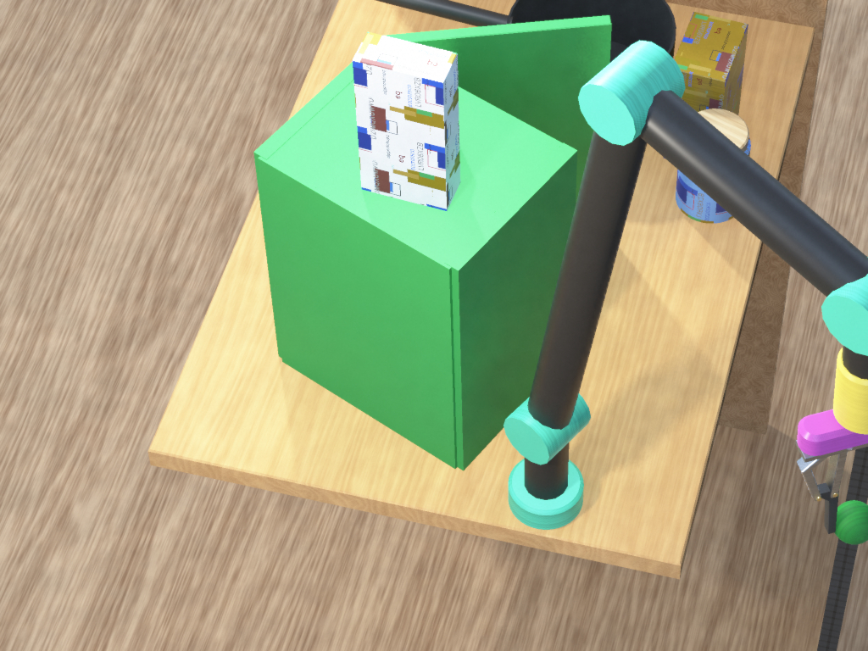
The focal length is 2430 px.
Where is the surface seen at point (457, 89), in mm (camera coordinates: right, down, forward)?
(22, -224, 2315)

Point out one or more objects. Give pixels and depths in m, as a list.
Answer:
- ball [852,522]: 2.174 m

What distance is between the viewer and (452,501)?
2.59 meters

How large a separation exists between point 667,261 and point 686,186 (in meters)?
0.09

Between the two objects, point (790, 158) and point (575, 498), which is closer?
point (575, 498)

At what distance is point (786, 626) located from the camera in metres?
3.48

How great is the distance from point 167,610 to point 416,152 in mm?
1360

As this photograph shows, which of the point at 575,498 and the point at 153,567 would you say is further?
the point at 153,567

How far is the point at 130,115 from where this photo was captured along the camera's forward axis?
13.565 feet

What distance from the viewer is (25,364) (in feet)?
12.49

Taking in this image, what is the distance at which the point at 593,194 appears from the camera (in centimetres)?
211.4

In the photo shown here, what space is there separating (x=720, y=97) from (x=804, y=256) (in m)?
0.83

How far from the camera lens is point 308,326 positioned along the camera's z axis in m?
2.62

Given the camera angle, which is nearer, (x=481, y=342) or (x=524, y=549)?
(x=481, y=342)

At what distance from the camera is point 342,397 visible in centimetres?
267.9

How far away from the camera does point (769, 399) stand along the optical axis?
362.1cm

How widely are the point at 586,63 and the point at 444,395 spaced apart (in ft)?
1.28

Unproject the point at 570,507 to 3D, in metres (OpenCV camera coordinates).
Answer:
(0.142, 0.190, 2.546)
